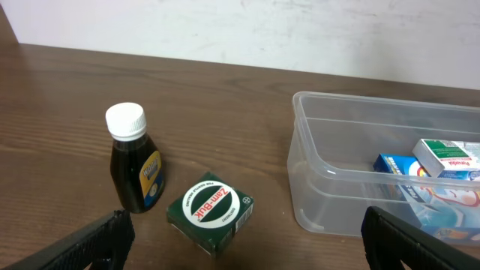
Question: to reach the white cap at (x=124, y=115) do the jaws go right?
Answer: No.

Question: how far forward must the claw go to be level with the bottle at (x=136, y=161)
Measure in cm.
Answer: It's 11.2 centimetres.

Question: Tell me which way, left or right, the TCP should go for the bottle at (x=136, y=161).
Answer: My answer: left.

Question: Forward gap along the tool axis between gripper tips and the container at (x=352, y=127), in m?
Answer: 0.212 metres ahead.

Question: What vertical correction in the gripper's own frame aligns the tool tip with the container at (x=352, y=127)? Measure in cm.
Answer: Shift 5.5 centimetres down.

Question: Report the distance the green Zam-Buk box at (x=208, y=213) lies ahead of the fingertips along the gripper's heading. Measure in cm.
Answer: Approx. 10.4 centimetres.

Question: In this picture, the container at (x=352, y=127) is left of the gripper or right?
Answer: Right!

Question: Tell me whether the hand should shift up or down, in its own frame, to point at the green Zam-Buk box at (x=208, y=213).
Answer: Move the gripper down.

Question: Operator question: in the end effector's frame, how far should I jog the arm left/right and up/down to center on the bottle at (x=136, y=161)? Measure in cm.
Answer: You'd move 9.3 centimetres left and 4.3 centimetres down.

